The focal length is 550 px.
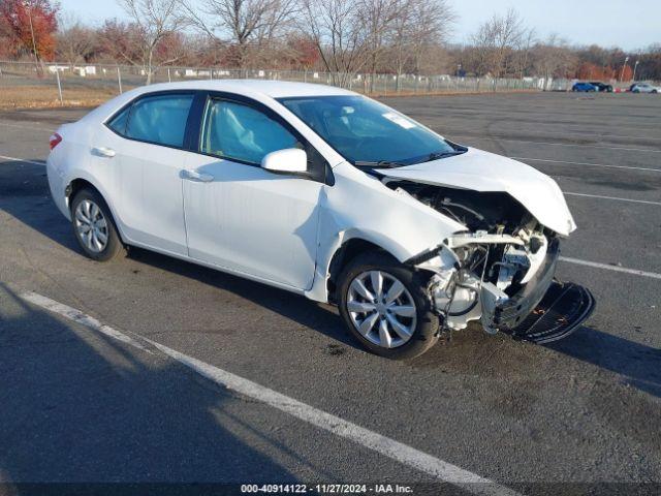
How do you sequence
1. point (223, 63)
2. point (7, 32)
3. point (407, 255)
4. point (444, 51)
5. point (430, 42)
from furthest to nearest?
point (444, 51), point (7, 32), point (430, 42), point (223, 63), point (407, 255)

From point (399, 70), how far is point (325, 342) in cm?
4735

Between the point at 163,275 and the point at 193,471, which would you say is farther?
the point at 163,275

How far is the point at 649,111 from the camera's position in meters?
35.4

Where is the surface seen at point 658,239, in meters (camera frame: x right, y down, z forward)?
(3.87, -0.10, 6.49)

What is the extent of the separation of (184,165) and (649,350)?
3.70 meters

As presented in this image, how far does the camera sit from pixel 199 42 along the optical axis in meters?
34.3

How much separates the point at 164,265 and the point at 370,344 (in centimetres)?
256

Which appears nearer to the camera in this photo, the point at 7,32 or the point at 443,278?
the point at 443,278

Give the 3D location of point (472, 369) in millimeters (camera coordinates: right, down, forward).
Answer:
(932, 796, 3613)

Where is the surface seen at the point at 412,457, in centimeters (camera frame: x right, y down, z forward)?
(41, 105, 278)

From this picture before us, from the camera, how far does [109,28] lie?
5788 centimetres

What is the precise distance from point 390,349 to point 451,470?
1090mm

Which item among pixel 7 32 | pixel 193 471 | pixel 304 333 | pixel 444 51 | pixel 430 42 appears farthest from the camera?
pixel 444 51

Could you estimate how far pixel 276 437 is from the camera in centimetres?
290

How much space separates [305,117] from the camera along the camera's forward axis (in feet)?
13.4

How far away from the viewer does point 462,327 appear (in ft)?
11.7

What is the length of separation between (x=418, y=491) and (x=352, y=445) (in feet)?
1.41

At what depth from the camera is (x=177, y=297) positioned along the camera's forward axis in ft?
15.3

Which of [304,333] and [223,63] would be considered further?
[223,63]

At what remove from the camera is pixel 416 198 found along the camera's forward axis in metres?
3.75

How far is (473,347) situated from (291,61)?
117ft

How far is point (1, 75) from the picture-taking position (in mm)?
29906
